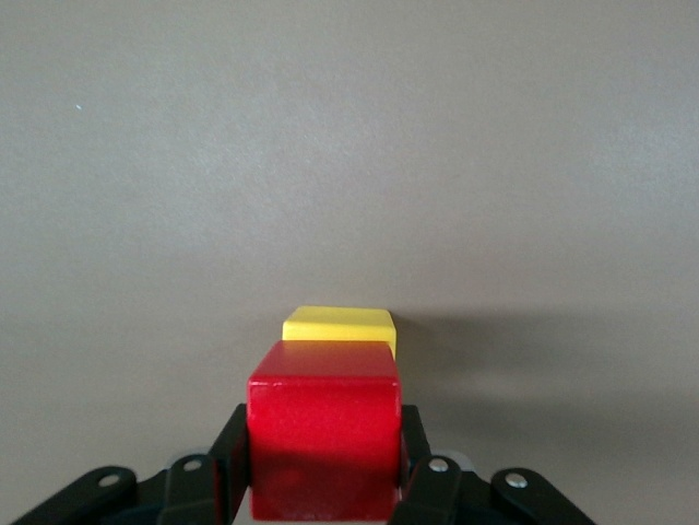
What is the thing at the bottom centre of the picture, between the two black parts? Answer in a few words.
a red block
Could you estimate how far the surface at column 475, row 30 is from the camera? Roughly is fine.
That's 9 in.
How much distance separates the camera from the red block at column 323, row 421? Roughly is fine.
Depth: 5 in.
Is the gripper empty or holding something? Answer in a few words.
holding something
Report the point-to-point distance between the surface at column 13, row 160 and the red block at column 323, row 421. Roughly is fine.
I'd say 9 in.
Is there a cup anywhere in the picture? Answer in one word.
No
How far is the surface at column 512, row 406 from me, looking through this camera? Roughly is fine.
9 in or so.
